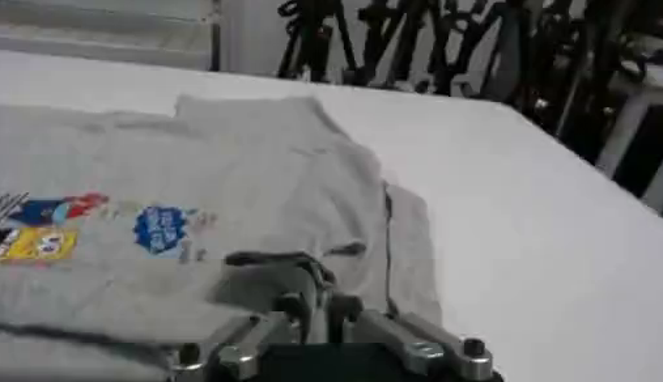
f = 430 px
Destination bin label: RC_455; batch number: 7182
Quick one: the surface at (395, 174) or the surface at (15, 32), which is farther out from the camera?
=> the surface at (15, 32)
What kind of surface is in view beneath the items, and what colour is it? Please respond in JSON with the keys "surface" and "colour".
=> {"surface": "table", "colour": "white"}
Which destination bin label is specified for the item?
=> The specified destination bin label is RC_455.
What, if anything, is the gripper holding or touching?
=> The gripper is pinching a fold of grey fabric.
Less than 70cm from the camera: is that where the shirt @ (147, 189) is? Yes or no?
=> yes
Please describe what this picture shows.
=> A metallic gripper grasps a grey garment with colourful printed designs that is lying on a white table, with dark equipment visible in the background.
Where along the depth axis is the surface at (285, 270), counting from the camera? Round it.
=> 25cm
